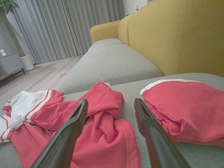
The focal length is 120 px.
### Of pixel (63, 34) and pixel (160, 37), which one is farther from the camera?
Pixel (63, 34).

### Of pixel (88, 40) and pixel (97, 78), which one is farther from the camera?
Pixel (88, 40).

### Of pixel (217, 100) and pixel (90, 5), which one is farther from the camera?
Pixel (90, 5).

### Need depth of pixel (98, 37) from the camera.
Approximately 2.65 meters.

